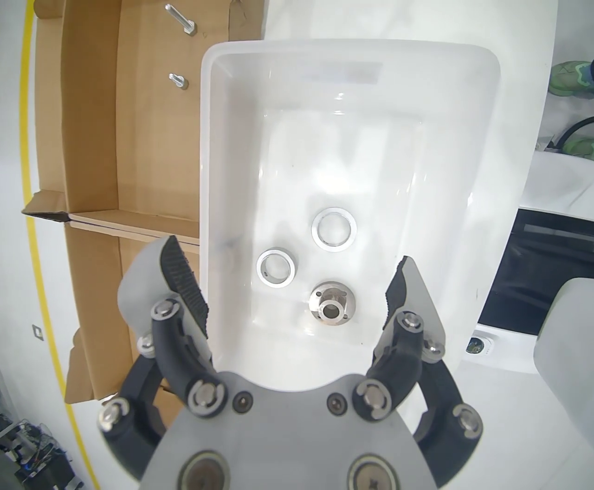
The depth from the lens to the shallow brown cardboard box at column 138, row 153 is 11.4 in.
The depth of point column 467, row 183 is 5.5 in.
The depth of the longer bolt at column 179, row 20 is 8.7 in.
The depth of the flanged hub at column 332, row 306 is 10.5 in.
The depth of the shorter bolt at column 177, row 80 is 9.6 in.
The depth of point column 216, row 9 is 8.9 in.
